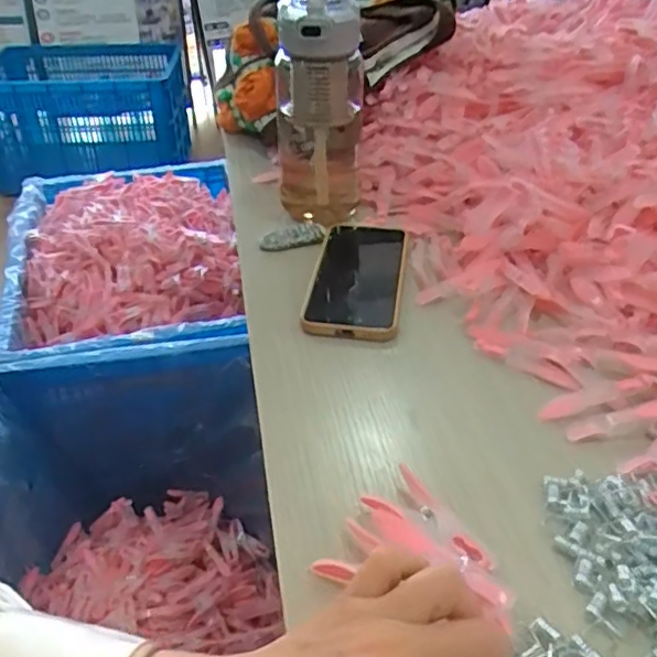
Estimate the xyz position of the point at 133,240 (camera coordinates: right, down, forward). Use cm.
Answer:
(-35.1, -15.8, 120.3)

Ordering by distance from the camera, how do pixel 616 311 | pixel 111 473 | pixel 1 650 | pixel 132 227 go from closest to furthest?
pixel 1 650
pixel 616 311
pixel 111 473
pixel 132 227

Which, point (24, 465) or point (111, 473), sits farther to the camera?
point (111, 473)

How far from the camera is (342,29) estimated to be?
0.558 meters

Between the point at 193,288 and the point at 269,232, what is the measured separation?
1.955 ft

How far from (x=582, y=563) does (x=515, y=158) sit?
41.0 cm

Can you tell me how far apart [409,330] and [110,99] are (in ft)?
6.842

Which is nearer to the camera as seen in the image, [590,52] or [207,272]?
[590,52]

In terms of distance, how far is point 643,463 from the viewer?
0.407 meters

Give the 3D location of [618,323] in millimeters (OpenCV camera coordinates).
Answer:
(214, -4, 496)

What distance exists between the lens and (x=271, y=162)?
2.503ft

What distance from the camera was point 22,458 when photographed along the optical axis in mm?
954

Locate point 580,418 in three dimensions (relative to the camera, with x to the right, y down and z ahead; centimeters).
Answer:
(16.5, 5.9, 44.0)

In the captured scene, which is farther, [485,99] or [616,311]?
[485,99]

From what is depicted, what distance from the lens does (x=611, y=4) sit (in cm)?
89.9

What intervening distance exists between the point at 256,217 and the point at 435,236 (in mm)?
180

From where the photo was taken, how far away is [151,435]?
1059 mm

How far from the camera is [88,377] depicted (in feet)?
3.320

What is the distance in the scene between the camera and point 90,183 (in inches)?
55.82

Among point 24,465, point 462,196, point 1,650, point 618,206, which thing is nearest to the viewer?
point 1,650

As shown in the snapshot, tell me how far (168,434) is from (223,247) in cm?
38.4

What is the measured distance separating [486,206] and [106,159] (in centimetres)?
209.5

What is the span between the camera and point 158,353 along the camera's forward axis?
1.032 m
